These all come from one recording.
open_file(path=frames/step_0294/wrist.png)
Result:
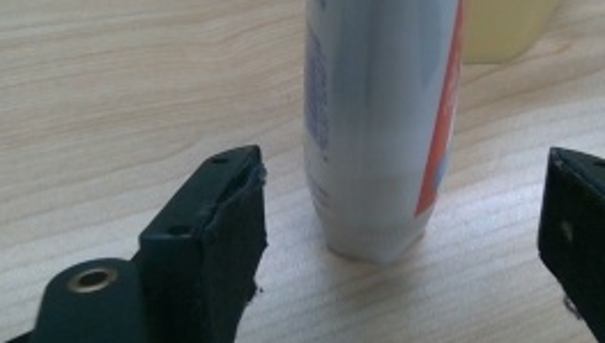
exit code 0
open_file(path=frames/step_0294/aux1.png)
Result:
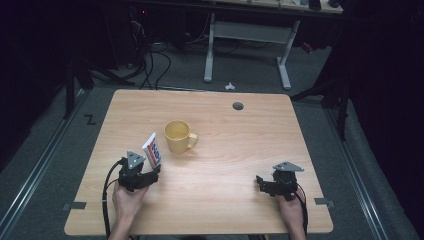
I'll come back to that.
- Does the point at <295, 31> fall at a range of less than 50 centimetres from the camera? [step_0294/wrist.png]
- yes
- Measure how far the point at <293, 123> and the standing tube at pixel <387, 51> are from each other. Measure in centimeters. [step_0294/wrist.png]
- ~9.4 centimetres
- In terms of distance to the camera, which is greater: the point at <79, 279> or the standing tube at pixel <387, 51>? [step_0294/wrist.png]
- the standing tube at pixel <387, 51>
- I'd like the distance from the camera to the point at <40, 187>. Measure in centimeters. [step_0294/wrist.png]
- ~17.8 centimetres
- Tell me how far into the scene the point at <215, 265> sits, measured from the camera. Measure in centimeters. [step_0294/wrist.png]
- ~7.6 centimetres
